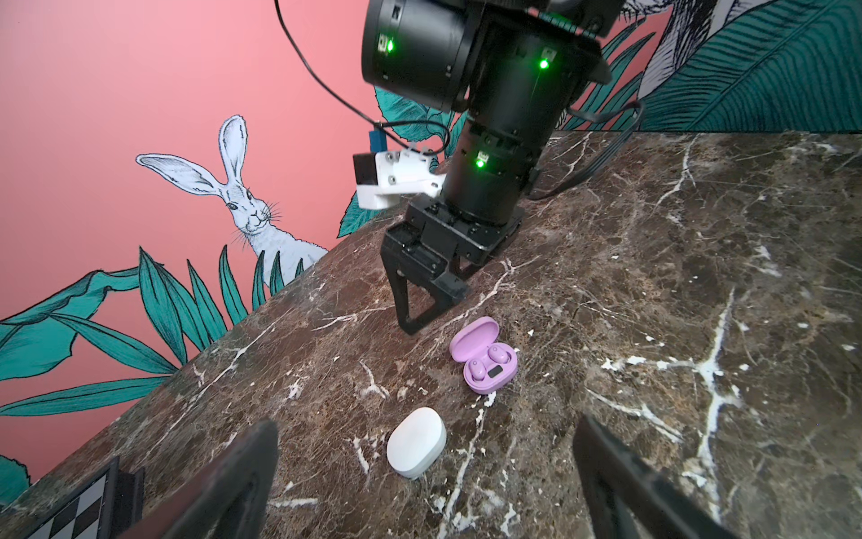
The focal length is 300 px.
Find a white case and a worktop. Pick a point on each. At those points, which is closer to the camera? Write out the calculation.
White case: at (416, 443), depth: about 28.1 cm
Worktop: at (699, 233), depth: about 36.7 cm
Depths: 28.1 < 36.7
Answer: white case
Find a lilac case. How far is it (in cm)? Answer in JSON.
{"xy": [485, 359], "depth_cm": 32.5}
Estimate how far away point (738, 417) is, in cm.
23.6
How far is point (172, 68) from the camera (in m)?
0.46
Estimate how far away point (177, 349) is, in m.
0.55
